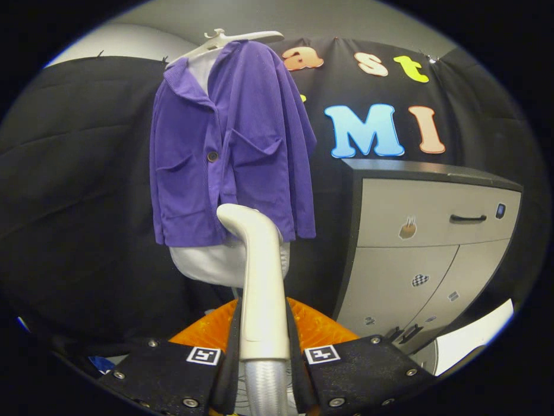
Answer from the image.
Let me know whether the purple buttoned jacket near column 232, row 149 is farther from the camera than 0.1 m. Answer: Yep.
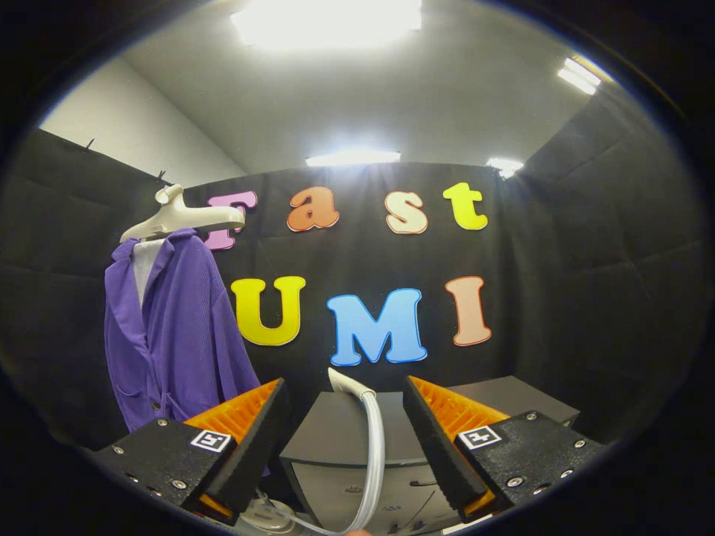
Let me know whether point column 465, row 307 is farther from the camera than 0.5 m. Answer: Yep.
